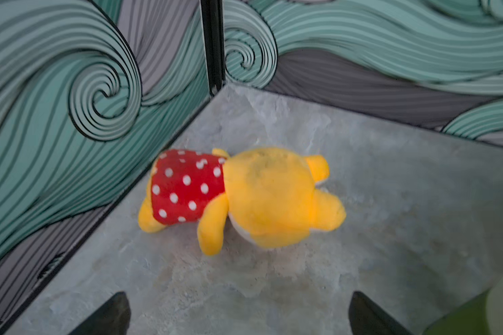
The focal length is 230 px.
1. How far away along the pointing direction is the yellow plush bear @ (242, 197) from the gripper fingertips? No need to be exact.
Around 12 cm.
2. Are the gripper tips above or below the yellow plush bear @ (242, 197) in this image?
Below.
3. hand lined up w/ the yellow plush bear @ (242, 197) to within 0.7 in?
No.
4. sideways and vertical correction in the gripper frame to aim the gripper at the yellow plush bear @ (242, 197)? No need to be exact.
Right: 1 cm, then down: 3 cm.
